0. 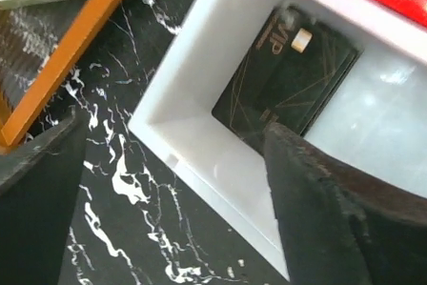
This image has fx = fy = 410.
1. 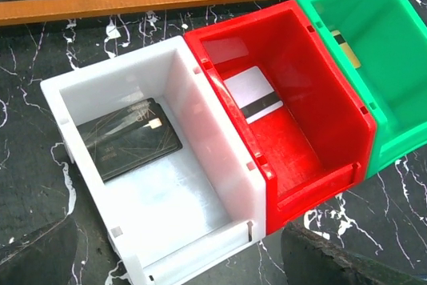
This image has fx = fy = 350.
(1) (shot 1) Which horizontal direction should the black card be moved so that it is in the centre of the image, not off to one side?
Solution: right
